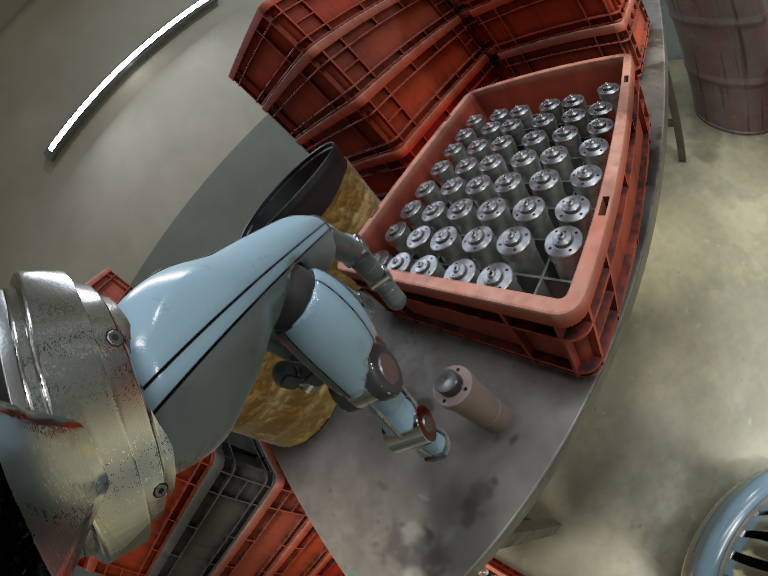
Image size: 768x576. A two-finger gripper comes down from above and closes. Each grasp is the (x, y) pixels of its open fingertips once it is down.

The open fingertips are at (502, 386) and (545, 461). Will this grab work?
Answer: No

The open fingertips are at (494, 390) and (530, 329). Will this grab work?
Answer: No

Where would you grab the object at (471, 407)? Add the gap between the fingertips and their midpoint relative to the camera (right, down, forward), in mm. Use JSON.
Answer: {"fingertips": [[444, 424], [487, 368]], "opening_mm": 54, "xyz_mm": [63, 83, 235]}

